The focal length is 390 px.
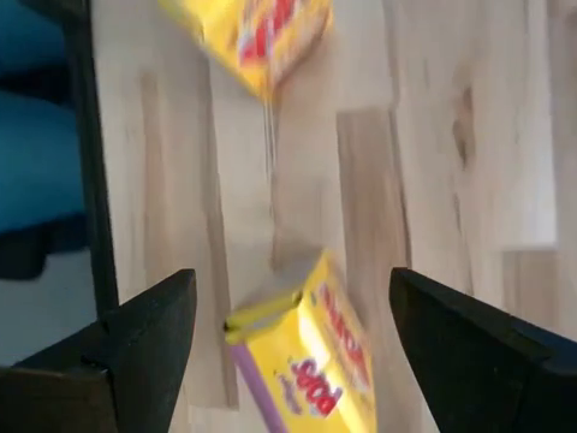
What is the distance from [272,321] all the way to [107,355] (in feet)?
0.348

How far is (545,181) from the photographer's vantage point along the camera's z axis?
258 mm

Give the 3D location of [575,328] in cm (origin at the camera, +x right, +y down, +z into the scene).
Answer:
(18.3, 7.2, 26.0)

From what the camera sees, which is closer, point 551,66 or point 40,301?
point 551,66

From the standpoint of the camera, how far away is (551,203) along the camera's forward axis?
10.16 inches

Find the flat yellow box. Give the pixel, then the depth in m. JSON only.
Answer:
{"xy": [316, 355], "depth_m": 0.161}

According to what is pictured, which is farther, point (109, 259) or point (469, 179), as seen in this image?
point (109, 259)

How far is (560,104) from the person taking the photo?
0.833 ft

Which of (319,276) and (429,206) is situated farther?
(429,206)

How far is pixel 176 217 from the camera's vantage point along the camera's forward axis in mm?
298

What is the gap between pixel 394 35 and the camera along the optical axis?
0.266 meters

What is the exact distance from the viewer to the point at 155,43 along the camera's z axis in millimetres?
292

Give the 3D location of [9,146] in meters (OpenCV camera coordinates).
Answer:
(-0.351, -0.088, 0.461)

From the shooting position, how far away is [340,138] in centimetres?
27.6

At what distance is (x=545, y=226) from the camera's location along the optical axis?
0.851 feet

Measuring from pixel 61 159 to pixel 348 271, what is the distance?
15.49 inches

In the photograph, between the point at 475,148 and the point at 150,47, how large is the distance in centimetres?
24.6

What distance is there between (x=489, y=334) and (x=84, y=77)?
12.98 inches
